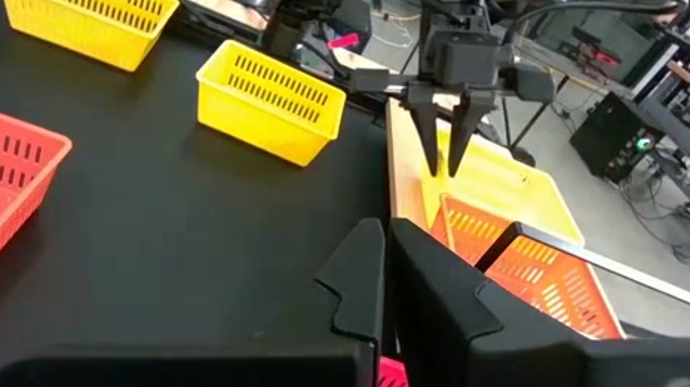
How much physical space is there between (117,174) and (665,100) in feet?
12.564

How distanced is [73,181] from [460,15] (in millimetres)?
343

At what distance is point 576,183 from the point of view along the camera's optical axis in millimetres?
3007

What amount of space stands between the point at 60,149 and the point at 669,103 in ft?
12.833

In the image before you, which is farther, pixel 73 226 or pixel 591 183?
pixel 591 183

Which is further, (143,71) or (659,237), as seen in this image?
(659,237)

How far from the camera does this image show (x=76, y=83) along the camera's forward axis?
0.470m

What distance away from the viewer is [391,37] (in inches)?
136.69

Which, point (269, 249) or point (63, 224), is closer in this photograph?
point (63, 224)

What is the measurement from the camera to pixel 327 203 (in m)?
0.497

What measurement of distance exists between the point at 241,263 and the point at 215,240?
0.028 meters

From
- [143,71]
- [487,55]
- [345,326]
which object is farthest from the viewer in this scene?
[143,71]

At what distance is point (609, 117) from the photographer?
3.256 meters

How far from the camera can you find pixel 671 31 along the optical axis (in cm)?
335.4

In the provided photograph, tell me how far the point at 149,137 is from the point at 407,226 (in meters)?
0.412

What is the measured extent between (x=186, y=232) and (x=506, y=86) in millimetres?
303

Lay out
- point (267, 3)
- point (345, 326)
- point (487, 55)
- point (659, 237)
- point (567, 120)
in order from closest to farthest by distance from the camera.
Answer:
point (345, 326), point (487, 55), point (267, 3), point (659, 237), point (567, 120)

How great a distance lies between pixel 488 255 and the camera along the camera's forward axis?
27.8cm

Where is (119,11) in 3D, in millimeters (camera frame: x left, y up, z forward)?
(265, 214, 559)

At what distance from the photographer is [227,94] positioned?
0.463 m

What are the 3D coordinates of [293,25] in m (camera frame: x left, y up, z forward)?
(0.069, 0.222, 0.633)

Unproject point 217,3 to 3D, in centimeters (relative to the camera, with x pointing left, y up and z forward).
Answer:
(19.4, 28.8, 72.4)

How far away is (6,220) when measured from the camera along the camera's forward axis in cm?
29.0
